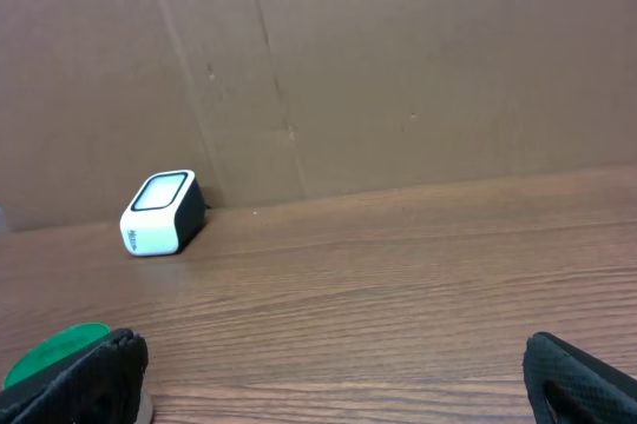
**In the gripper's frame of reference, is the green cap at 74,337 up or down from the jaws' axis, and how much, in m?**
0.131 down

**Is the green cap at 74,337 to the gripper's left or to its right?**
left

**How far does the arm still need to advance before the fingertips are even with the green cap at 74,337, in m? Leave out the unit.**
0.143

